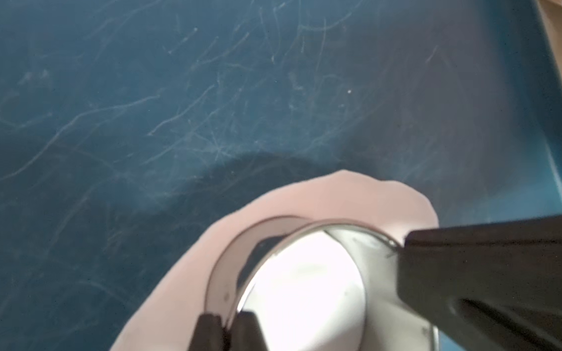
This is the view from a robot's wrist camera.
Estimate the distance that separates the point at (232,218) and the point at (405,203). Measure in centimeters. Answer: 7.6 centimeters
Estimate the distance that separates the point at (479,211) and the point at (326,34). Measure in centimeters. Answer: 10.4 centimeters
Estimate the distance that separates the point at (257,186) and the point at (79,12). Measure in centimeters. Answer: 8.2 centimeters
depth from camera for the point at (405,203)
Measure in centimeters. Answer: 15.3 centimeters
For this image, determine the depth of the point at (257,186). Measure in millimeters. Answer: 124 millimeters
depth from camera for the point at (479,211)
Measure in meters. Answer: 0.173 meters
